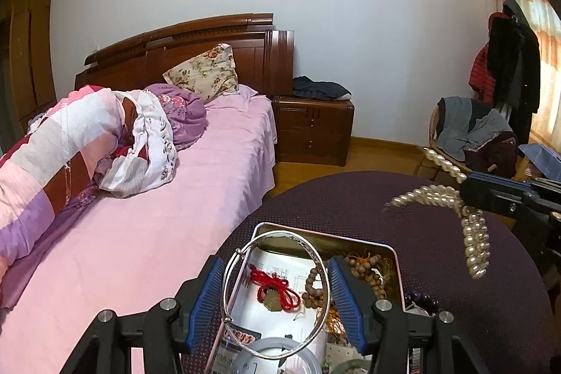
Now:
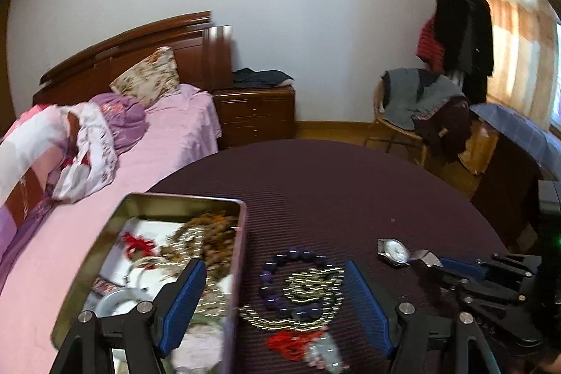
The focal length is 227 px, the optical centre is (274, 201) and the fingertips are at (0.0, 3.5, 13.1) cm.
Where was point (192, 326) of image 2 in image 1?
[347, 371]
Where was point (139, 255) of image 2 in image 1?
[273, 296]
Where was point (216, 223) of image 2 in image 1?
[359, 266]
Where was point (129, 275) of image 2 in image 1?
[265, 320]
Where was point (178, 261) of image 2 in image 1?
[319, 304]
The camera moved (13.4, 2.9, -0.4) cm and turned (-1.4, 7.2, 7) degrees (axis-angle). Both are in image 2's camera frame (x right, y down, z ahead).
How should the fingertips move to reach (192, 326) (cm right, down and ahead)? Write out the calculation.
Match in image 1: (347, 371)
Lens distortion: too large to triangulate
Depth by eye ≈ 16.9 cm
Right of the camera ≈ -7.2 cm
Down from the camera ≈ 11.0 cm
Offset = (right, down, depth) − fingertips = (-7.2, 11.0, 16.9) − (0.0, 3.5, 13.1) = (-7.2, 7.5, 3.8) cm
Would closing now pinch that exact spot? no
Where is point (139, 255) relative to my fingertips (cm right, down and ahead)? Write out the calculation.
Match in image 1: (273, 296)
Lens distortion: too large to triangulate
Depth by eye ≈ 21.3 cm
Right of the camera ≈ -14.8 cm
Down from the camera ≈ 5.9 cm
Offset = (right, down, depth) − fingertips = (-14.8, 5.9, 21.3) − (0.0, 3.5, 13.1) = (-14.8, 2.4, 8.2) cm
Would closing now pinch that exact spot? no
